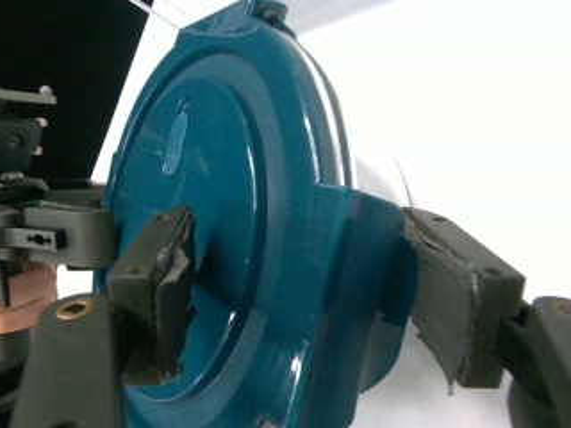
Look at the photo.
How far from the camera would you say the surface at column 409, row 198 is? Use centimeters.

15.3 cm.

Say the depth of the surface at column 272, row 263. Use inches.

3.1 in.

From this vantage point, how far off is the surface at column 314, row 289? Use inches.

2.8 in.

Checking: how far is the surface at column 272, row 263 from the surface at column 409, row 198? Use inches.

3.6 in.

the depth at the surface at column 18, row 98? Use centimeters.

20.8 cm.

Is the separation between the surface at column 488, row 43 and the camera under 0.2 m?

Yes.

